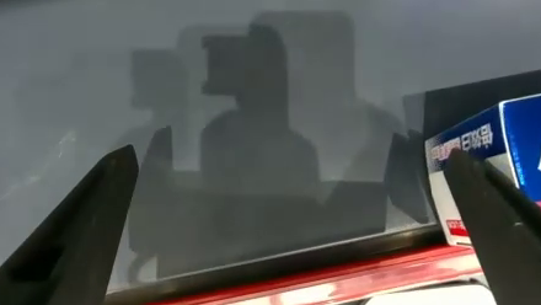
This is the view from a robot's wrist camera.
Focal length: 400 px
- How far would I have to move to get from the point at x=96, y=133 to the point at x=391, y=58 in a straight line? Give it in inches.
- 5.2 in
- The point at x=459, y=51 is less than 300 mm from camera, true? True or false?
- true
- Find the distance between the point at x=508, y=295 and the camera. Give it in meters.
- 0.093 m
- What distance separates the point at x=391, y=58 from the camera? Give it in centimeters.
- 17.8 cm
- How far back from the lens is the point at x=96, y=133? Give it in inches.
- 6.9 in
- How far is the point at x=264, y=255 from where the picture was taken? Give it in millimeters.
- 163 mm
